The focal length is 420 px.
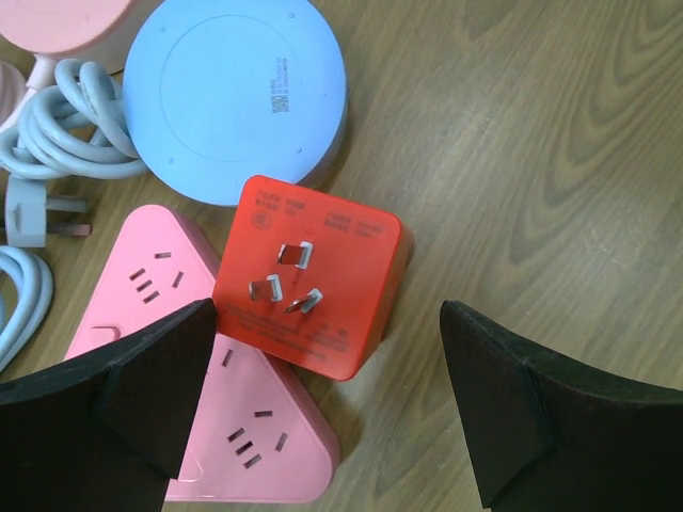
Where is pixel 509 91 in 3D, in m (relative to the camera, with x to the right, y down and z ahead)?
(0.076, -0.079, 0.191)

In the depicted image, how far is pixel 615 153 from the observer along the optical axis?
181mm

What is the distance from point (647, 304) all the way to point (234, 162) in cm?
18.7

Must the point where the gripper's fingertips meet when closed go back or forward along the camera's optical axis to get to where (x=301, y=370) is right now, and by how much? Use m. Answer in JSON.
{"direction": "forward", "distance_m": 0.055}

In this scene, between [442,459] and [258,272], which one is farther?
[442,459]

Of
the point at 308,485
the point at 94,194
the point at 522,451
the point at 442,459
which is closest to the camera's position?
the point at 522,451

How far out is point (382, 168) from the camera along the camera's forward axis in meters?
0.20

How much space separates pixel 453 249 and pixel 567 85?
8.9 cm

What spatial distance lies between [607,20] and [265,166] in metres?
0.17

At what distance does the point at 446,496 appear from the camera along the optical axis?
0.617 ft

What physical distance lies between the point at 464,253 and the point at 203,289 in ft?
0.39

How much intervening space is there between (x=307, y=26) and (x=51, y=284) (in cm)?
19.6

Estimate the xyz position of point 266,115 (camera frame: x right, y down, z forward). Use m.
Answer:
(-0.034, -0.063, 0.180)

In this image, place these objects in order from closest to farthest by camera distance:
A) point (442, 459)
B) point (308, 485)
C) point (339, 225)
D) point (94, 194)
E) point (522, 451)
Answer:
point (522, 451) < point (339, 225) < point (308, 485) < point (442, 459) < point (94, 194)

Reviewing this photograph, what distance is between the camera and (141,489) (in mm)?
95

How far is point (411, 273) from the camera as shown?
0.644ft

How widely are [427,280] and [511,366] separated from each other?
4.21 inches

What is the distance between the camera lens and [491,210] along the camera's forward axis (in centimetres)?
19.0

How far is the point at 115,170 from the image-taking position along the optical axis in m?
0.20

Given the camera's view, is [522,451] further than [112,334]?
No

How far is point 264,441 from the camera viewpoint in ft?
0.56

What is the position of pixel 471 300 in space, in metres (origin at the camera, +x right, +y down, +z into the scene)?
(0.058, 0.017, 0.190)

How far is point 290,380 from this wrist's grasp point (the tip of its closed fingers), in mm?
53

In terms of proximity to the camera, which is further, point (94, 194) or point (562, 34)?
point (94, 194)

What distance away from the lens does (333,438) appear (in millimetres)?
189

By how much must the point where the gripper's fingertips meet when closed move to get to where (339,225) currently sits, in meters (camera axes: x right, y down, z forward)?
(0.004, -0.029, -0.008)

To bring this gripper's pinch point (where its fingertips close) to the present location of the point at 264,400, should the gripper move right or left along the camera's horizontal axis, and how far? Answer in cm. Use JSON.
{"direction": "left", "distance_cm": 2.8}
